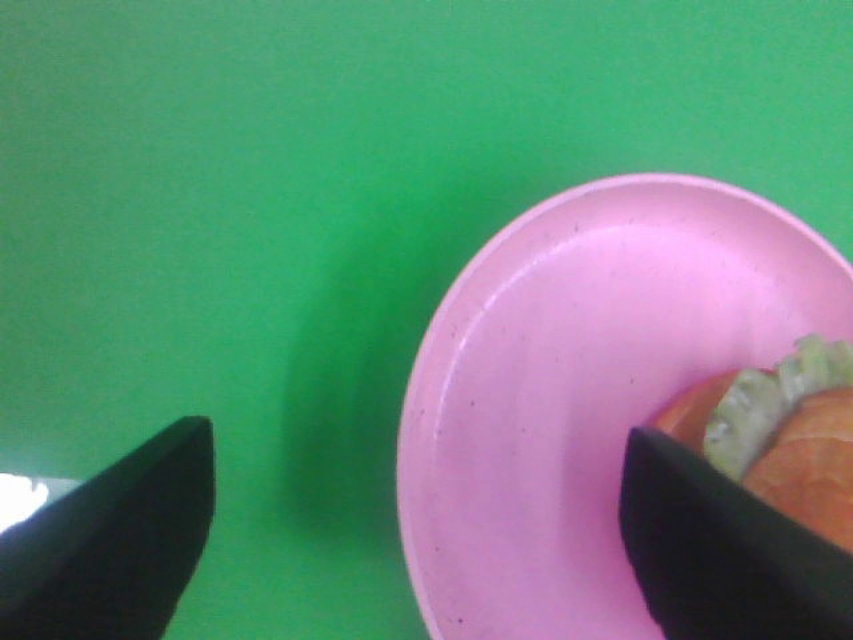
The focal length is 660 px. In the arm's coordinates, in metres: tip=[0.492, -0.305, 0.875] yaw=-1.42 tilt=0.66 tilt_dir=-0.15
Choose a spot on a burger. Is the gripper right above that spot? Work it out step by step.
Burger: pixel (787, 435)
Where the gripper would land: (355, 497)
Offset right in the picture: about 0.121 m
Offset up in the picture: about 0.020 m
Picture right, in the arm's axes = (cos(yaw), sin(yaw)) = (cos(-1.42), sin(-1.42)) = (0.150, -0.989)
Picture up, in the arm's axes = (-sin(yaw), cos(yaw)) = (0.989, 0.150)
Move = offset right * picture right + offset up * picture up = 0.121 * (0.150, -0.989) + 0.020 * (0.989, 0.150) = (0.038, -0.117) m
New position = tip + move = (0.492, -0.305) + (0.038, -0.117) = (0.530, -0.422) m
Distance to move = sqrt(0.038^2 + (-0.117)^2) = 0.123 m
Lined up (within 0.02 m)? 0.123 >= 0.02, so no
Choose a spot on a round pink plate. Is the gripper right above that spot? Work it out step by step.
Round pink plate: pixel (560, 388)
Where the gripper would land: (355, 497)
Offset right in the picture: about 0.074 m
Offset up in the picture: about 0.038 m
Picture right, in the arm's axes = (cos(yaw), sin(yaw)) = (cos(-1.42), sin(-1.42)) = (0.150, -0.989)
Picture up, in the arm's axes = (-sin(yaw), cos(yaw)) = (0.989, 0.150)
Move = offset right * picture right + offset up * picture up = 0.074 * (0.150, -0.989) + 0.038 * (0.989, 0.150) = (0.049, -0.067) m
New position = tip + move = (0.492, -0.305) + (0.049, -0.067) = (0.541, -0.372) m
Distance to move = sqrt(0.049^2 + (-0.067)^2) = 0.083 m
Lined up (within 0.02 m)? 0.083 >= 0.02, so no
